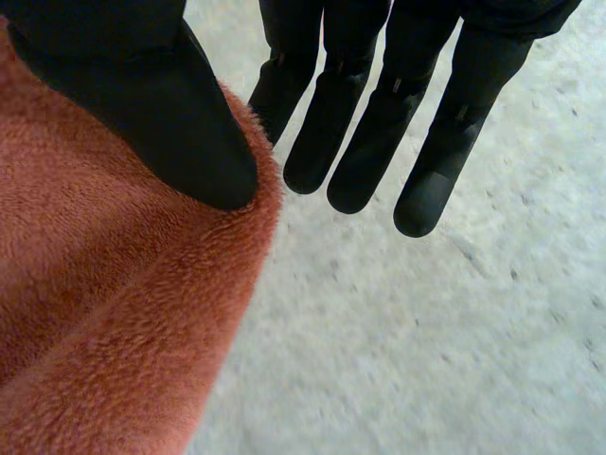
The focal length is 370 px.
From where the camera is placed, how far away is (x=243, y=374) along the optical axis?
1.730 feet

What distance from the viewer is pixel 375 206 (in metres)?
0.548

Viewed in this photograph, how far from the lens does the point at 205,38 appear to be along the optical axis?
0.690 meters

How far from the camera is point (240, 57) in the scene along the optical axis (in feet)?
2.165

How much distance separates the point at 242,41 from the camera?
0.668 metres

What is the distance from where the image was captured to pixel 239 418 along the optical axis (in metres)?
0.515

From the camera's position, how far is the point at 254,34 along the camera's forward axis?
2.188 feet

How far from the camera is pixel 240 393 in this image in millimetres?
522

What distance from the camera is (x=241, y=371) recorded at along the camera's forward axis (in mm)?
529
